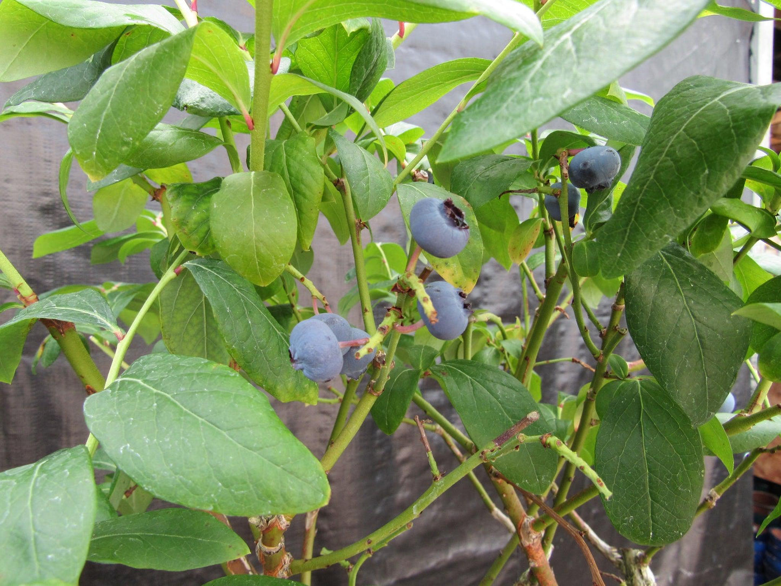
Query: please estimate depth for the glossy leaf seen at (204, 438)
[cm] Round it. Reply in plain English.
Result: The range from the camera to the glossy leaf seen at (204, 438) is 13cm.
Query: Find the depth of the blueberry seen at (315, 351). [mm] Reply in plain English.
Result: Looking through the camera, the blueberry seen at (315, 351) is about 157mm away.
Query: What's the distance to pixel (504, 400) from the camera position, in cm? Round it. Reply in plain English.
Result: The distance between the lens and pixel (504, 400) is 20cm.
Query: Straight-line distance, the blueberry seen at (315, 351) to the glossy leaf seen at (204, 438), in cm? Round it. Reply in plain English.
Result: The blueberry seen at (315, 351) and the glossy leaf seen at (204, 438) sit about 4cm from each other.
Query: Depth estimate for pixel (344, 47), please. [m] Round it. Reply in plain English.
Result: Relative to the camera, pixel (344, 47) sits at a depth of 0.19m.
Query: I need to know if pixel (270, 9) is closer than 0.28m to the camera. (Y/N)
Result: Y
